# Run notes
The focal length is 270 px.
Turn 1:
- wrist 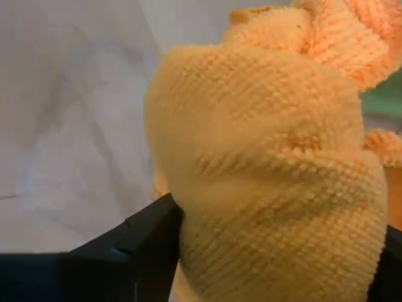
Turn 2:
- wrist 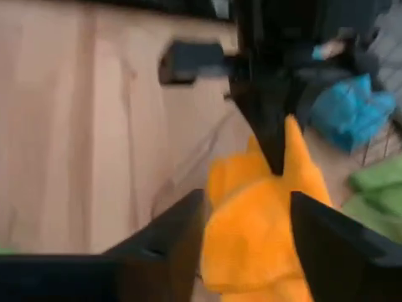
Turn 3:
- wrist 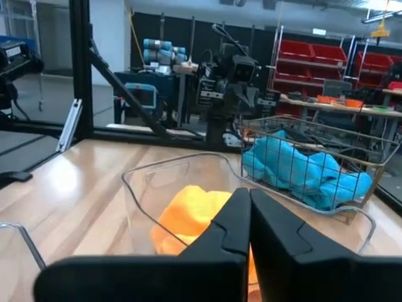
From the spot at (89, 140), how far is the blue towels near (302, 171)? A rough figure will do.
Somewhere around 56 centimetres.
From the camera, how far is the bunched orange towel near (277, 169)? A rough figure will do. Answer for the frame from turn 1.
Somewhere near 6 centimetres.
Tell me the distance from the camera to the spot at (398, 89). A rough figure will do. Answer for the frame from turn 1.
Close to 19 centimetres.
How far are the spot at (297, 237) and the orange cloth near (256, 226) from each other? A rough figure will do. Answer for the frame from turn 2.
Best guess: 14 centimetres.
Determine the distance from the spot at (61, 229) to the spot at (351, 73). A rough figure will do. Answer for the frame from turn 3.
They're about 432 centimetres apart.
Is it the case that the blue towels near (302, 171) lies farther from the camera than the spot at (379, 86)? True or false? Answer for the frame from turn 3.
False.
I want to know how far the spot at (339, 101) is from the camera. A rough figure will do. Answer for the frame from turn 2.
Its depth is about 39 centimetres.
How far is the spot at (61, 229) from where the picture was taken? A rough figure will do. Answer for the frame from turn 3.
About 39 centimetres from the camera.
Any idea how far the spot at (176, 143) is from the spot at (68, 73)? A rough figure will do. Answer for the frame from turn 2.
Best guess: 18 centimetres.
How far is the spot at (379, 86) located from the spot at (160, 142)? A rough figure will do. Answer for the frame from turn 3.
About 386 centimetres.
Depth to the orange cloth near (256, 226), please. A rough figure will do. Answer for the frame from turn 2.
Maybe 23 centimetres.
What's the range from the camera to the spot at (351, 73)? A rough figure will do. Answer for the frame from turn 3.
That's 377 centimetres.
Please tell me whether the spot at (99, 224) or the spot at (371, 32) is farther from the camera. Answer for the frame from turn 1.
The spot at (99, 224).
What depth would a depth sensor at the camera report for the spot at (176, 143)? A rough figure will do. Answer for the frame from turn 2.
About 37 centimetres from the camera.
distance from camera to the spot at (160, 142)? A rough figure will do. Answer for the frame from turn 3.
About 76 centimetres from the camera.
